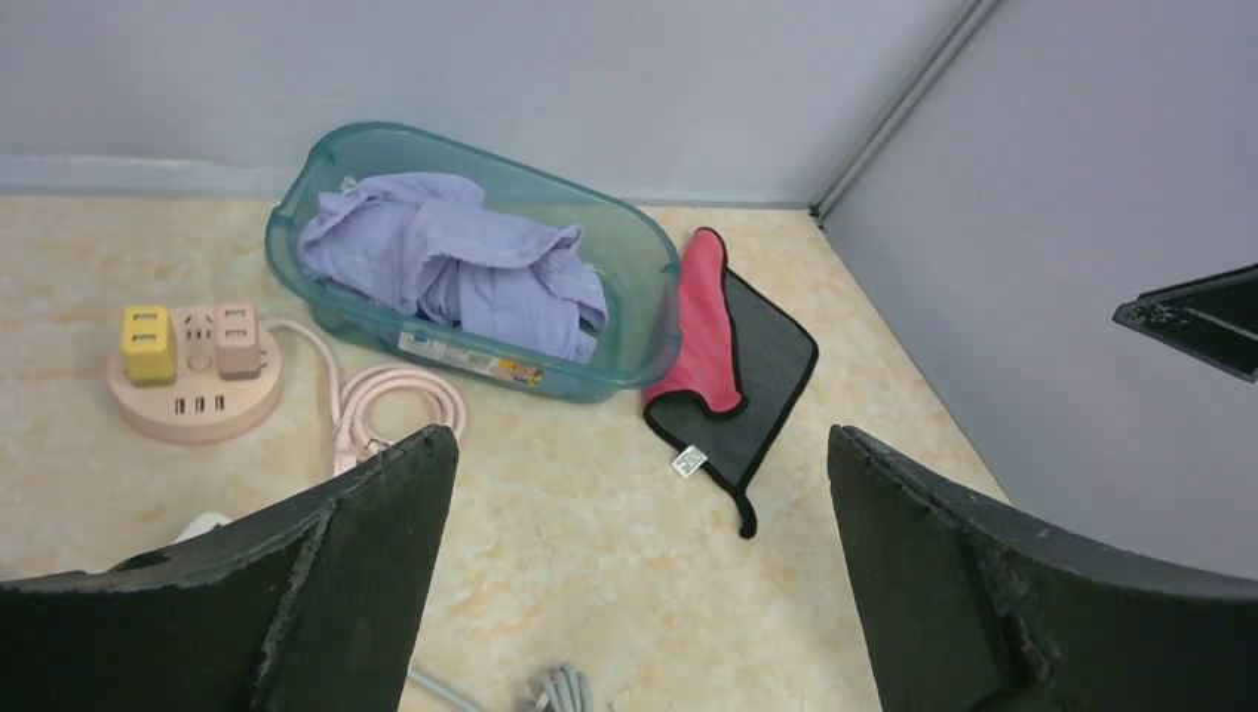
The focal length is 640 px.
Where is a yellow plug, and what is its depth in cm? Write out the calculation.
Position in the image: (150, 355)
Edge pixels: (148, 306), (148, 384)
Span in the image = 384 − 306 = 78 px
Physical span ≈ 5.4 cm
Depth = focal length × physical span / span in the image = 640 × 5.4 / 78 = 44.3 cm
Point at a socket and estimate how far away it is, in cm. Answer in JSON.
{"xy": [195, 411], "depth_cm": 45.2}
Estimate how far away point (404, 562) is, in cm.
11.7
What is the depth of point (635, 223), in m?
0.698
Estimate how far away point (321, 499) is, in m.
0.097
